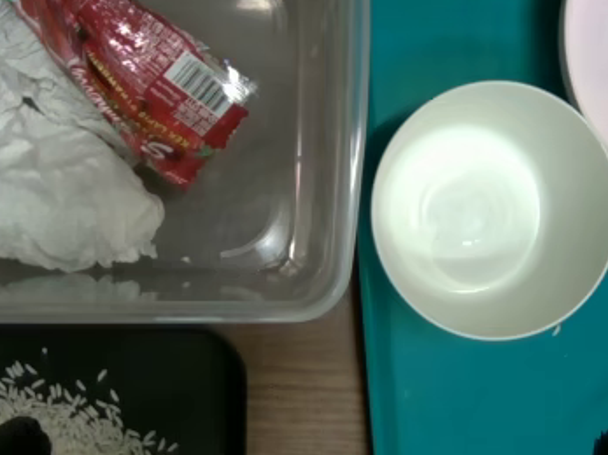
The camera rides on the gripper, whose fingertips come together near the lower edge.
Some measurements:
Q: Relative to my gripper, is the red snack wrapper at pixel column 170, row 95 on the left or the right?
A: left
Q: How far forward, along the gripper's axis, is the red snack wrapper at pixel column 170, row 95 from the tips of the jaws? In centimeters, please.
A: 19.5 centimeters
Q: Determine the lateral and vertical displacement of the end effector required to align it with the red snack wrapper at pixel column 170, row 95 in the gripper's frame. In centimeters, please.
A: 7.0 centimeters left, 2.1 centimeters up
